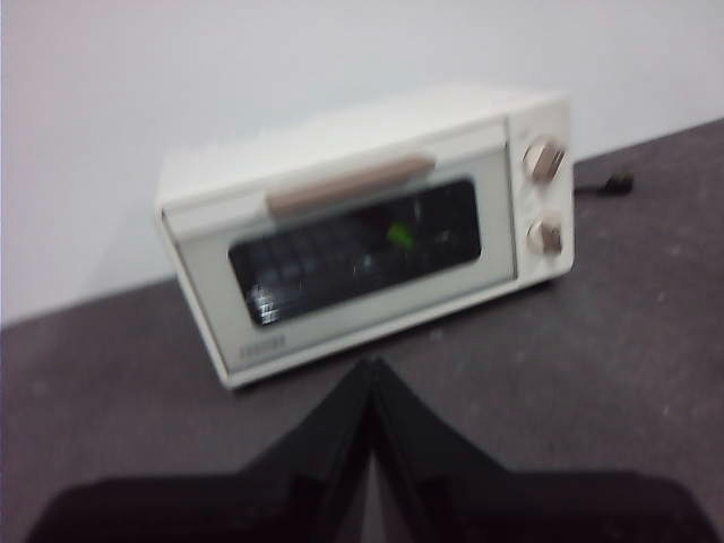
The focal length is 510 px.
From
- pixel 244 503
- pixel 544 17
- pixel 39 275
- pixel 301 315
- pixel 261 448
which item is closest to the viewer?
pixel 244 503

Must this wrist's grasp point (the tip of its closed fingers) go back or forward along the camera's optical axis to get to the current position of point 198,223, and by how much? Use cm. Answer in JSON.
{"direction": "forward", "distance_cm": 26.2}

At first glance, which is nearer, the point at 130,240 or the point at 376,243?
the point at 376,243

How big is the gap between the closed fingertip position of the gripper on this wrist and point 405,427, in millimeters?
31

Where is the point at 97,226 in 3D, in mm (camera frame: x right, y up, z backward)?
(-384, 64, -726)

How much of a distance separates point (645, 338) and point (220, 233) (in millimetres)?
370

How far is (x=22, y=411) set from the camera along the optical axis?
0.534 metres

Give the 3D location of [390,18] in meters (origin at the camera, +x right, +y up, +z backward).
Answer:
(0.027, 0.354, -0.720)

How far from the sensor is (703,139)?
2.816 ft

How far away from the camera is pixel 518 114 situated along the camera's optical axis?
0.433 meters

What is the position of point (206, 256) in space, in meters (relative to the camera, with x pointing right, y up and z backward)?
(-0.127, 0.012, -0.398)

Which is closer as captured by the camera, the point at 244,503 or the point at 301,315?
the point at 244,503

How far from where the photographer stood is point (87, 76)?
0.651 meters

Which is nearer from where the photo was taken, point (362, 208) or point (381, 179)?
point (381, 179)

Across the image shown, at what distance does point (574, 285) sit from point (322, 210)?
0.960 ft

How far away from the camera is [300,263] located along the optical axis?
0.434 metres

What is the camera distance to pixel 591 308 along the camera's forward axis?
0.504 meters

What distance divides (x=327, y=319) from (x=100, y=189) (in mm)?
440

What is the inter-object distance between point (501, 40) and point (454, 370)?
552 millimetres

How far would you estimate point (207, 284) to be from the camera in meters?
0.408

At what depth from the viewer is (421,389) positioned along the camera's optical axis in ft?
1.463

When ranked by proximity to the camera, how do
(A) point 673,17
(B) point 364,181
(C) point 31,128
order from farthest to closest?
(A) point 673,17
(C) point 31,128
(B) point 364,181

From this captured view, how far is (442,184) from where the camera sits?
17.35 inches

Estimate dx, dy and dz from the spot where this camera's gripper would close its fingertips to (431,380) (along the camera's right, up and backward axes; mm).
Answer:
(52, -66, -331)

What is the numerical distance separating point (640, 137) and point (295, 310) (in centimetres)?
76.5

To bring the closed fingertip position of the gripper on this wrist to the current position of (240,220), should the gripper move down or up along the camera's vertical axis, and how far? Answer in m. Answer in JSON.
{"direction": "up", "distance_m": 0.070}

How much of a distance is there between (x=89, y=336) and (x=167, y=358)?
15.3 cm
